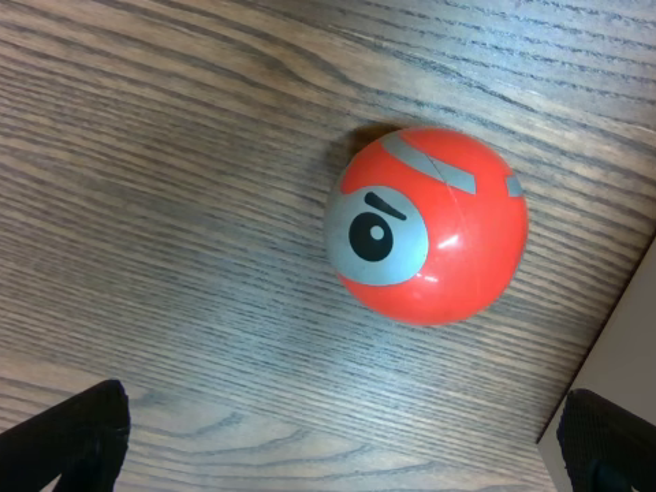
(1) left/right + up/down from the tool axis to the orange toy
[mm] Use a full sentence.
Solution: Relative to where the gripper currently aims, the orange toy lies 20 millimeters to the right and 31 millimeters up.
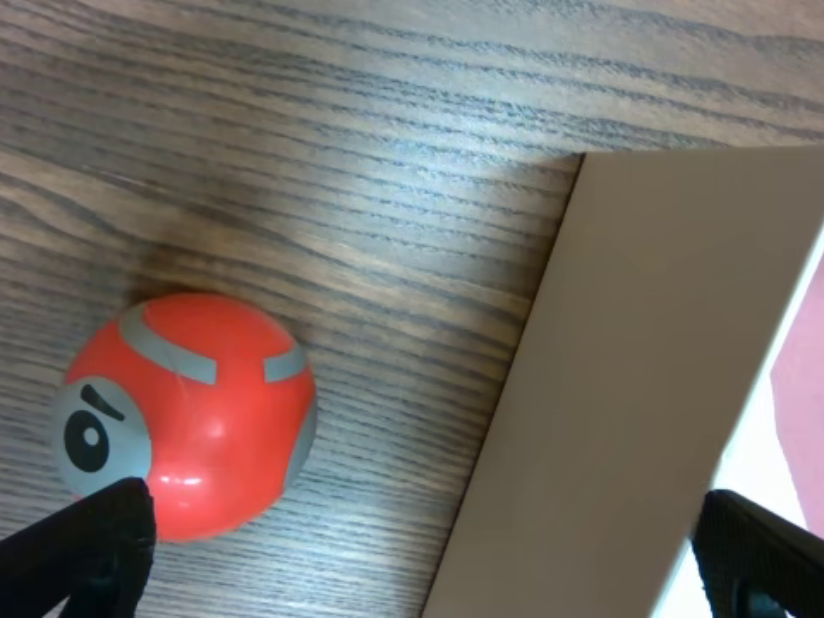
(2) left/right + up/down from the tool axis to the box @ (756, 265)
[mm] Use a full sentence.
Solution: Relative to where the gripper currently aims, the box lies 58 millimeters to the right and 37 millimeters up.
